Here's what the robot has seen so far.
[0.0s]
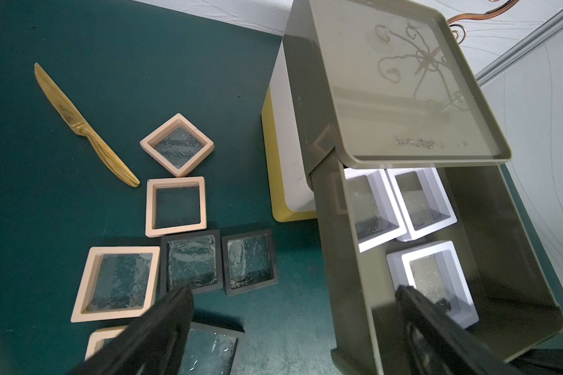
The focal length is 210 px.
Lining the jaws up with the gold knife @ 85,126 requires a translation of 28 centimetres left and 2 centimetres up.
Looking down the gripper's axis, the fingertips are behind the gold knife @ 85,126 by 22 centimetres.
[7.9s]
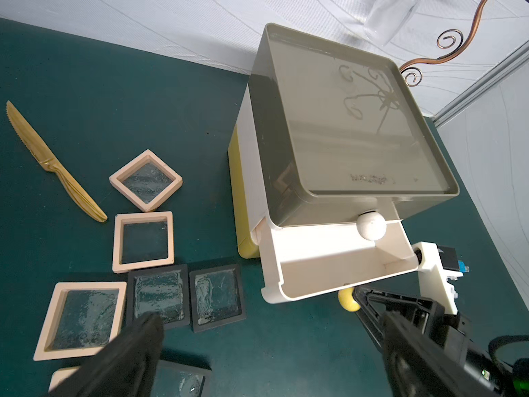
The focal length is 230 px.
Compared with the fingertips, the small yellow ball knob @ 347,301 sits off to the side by 9 centimetres right.
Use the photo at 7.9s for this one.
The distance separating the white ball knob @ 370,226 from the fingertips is 16 centimetres.
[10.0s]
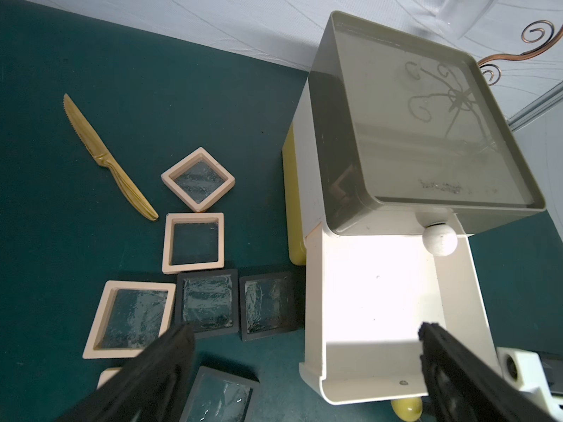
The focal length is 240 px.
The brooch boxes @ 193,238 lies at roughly 31 centimetres from the camera.
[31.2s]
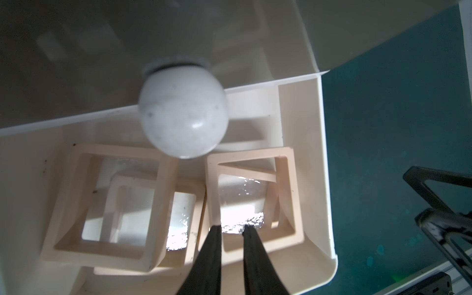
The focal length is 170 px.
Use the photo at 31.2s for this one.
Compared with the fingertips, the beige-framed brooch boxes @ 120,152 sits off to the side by 8 centimetres left.
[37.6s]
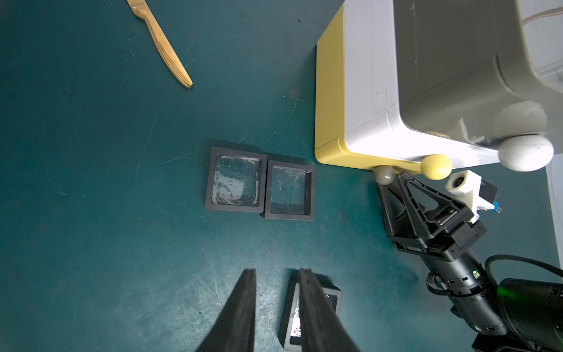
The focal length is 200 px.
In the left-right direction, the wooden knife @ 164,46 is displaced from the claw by 14 centimetres left.
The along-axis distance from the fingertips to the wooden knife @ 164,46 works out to 22 centimetres.
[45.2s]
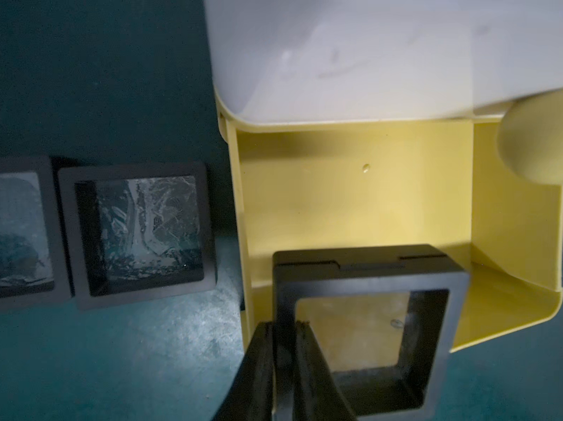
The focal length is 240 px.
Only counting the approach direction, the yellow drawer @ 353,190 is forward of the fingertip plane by 9 centimetres.
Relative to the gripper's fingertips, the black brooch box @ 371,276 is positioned 3 centimetres right, 3 centimetres up and 0 centimetres back.
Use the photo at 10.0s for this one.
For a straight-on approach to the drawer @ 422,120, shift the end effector 11 centimetres right and 6 centimetres up.
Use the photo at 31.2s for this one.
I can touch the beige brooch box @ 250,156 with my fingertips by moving 1 centimetre right, 2 centimetres up and 4 centimetres forward.
